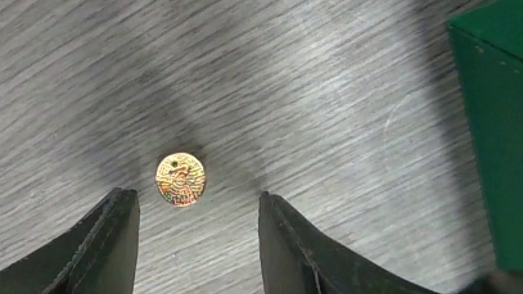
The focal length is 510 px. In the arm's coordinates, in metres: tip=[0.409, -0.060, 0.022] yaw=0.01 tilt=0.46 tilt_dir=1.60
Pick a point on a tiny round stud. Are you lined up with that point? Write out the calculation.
Tiny round stud: at (179, 173)
Where the gripper would land: (196, 199)
Offset right in the image ~ -0.005 m
Offset up in the image ~ 0.008 m
Image right, in the arm's axes = (cos(yaw), sin(yaw)) = (cos(0.01), sin(0.01)) = (1.000, 0.010)
Image up, in the arm's axes = (-sin(yaw), cos(yaw)) = (-0.010, 1.000)
Move = offset right * image right + offset up * image up = -0.005 * (1.000, 0.010) + 0.008 * (-0.010, 1.000) = (-0.005, 0.008) m
Goal = tip + move = (0.409, -0.060) + (-0.005, 0.008) = (0.404, -0.052) m
Distance to move = sqrt((-0.005)**2 + 0.008**2) = 0.009 m
Lined up (within 0.02 m)? 0.009 < 0.02, so yes
